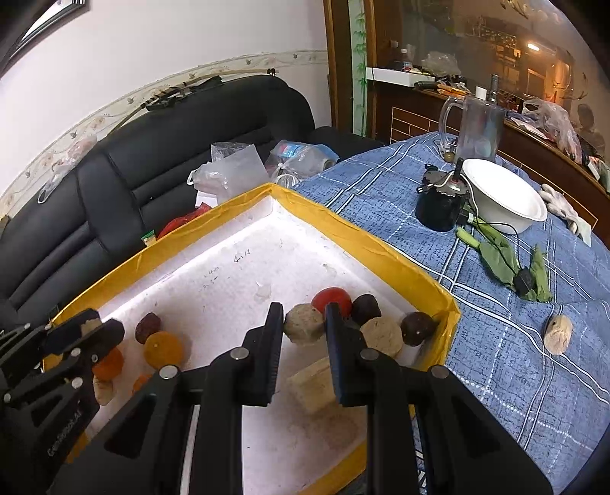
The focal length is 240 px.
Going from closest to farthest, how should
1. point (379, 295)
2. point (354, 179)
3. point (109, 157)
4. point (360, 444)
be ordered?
point (360, 444)
point (379, 295)
point (354, 179)
point (109, 157)

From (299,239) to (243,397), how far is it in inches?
7.44

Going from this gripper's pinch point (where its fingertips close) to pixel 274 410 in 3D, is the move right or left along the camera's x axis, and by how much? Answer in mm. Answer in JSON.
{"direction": "left", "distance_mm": 20}

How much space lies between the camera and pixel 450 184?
0.709 feet

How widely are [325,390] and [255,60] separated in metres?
1.31

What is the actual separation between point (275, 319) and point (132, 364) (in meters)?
0.16

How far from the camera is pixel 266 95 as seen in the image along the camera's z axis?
0.84m

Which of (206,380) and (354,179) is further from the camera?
(354,179)

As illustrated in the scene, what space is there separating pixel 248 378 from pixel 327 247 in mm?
169

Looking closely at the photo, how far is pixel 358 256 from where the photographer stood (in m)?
0.20

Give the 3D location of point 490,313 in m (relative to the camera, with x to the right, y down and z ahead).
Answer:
(0.178, 0.059, 0.164)

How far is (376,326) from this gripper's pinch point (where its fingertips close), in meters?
0.05

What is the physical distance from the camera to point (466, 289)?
18.8 cm

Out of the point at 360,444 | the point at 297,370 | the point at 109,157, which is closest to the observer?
the point at 360,444

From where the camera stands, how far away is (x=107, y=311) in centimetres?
17.3

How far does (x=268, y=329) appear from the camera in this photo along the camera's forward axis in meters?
0.09

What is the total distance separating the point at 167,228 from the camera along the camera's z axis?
0.51 metres

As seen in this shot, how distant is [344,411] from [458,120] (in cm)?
89.7

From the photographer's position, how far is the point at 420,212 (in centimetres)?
25.4

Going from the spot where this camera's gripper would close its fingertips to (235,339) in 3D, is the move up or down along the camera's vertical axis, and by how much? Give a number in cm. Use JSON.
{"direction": "down", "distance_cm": 3.3}

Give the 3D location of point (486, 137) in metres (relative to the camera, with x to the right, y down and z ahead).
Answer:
(0.306, -0.190, 0.264)

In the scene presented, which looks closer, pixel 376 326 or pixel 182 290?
pixel 376 326

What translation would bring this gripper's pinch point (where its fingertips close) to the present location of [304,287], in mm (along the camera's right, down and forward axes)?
(1, -5, 74)

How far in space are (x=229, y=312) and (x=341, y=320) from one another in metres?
0.12

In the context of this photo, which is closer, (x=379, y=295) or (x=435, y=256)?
(x=379, y=295)

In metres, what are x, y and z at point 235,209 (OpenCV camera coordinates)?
(-0.069, -0.044, 0.233)

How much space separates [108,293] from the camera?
168 millimetres
